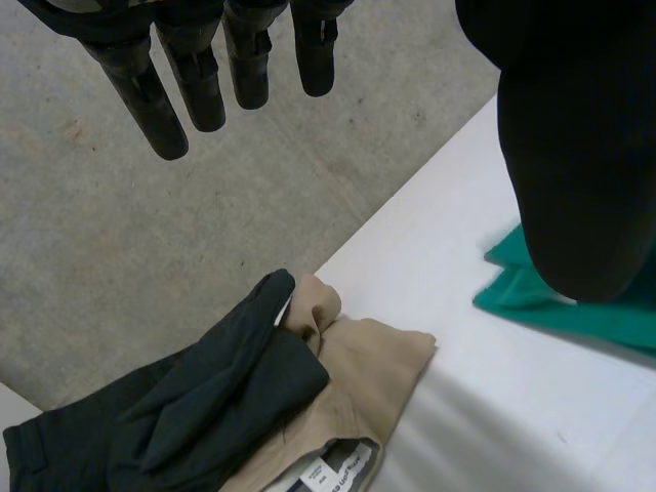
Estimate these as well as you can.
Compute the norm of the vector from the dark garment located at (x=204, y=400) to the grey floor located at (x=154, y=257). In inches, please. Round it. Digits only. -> 14
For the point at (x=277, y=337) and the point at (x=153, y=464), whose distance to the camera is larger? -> point at (x=277, y=337)
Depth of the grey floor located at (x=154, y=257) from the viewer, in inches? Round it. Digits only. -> 25
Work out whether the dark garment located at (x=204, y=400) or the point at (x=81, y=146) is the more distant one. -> point at (x=81, y=146)
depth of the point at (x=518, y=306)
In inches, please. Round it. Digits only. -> 12
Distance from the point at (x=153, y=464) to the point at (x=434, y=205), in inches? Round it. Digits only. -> 18
